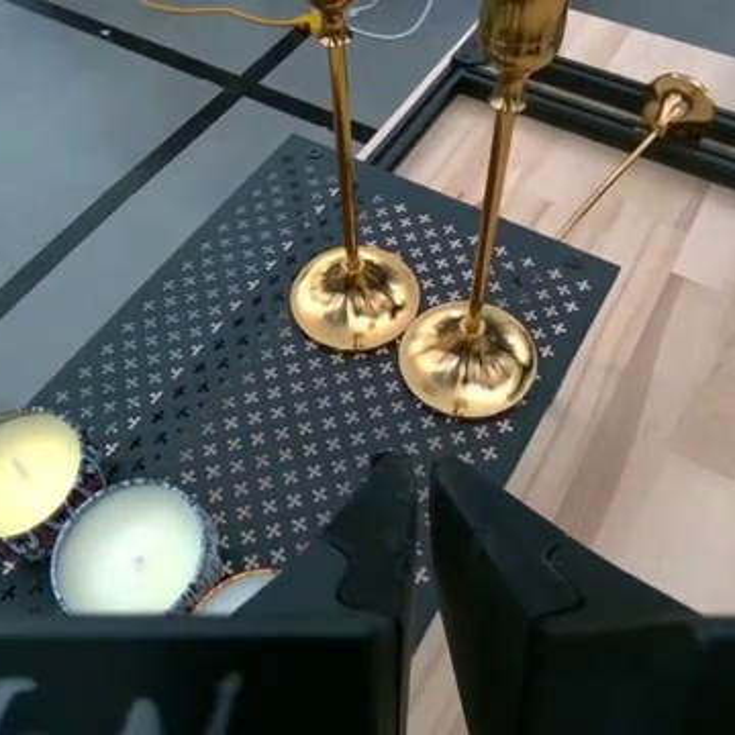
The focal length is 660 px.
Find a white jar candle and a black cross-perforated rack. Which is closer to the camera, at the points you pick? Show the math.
White jar candle: at (135, 560), depth ≈ 24.8 cm
Black cross-perforated rack: at (221, 407), depth ≈ 32.1 cm
Compare the depths: 24.8 < 32.1
Answer: white jar candle
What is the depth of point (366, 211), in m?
0.385
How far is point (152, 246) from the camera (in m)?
1.649
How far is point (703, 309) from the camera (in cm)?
51.1
